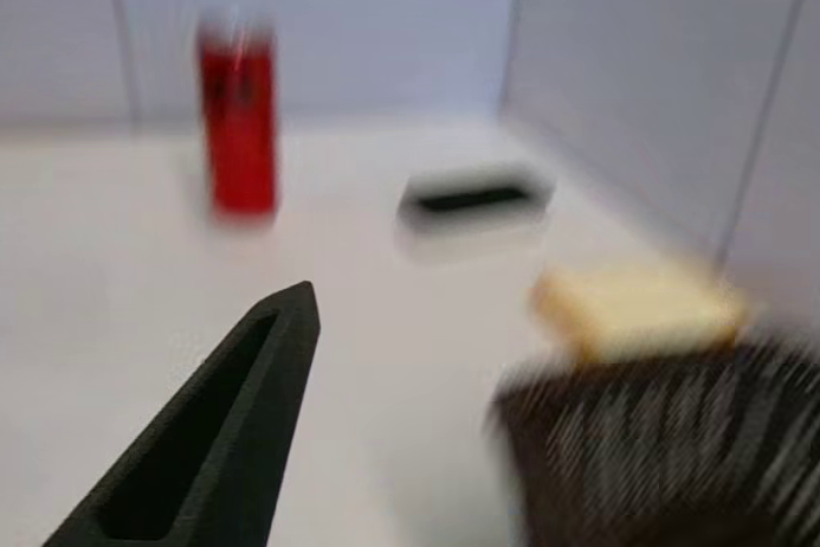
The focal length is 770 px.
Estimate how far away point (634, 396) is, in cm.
36.8
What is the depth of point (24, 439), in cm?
41.3
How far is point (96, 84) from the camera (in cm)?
72.9
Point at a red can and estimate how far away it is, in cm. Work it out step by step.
Pixel: (237, 49)
Opposite edges: (235, 25), (240, 215)
Apparent size = sqrt((240 - 235)**2 + (215 - 25)**2) = 190 px
Real size ~ 15.3 cm
Distance from the camera = focal length * real size / apparent size = 770 * 15.3 / 190 = 62.0 cm
